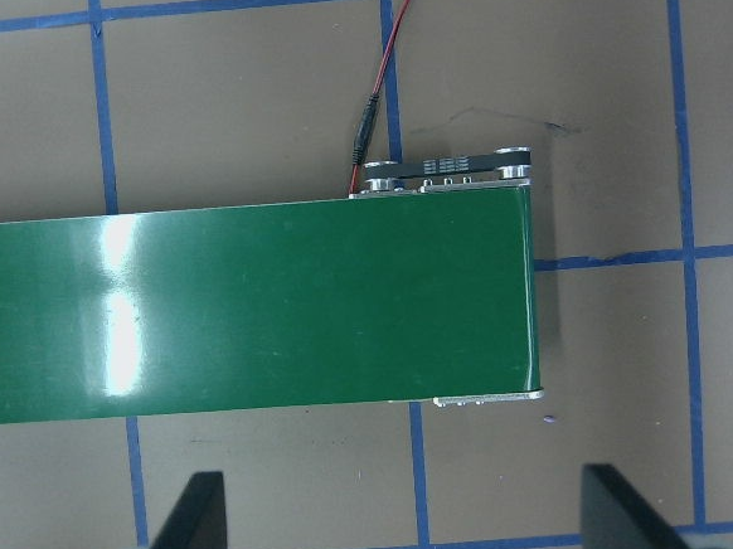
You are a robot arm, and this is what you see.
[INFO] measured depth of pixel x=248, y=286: 42.8 cm.
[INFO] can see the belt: Yes.
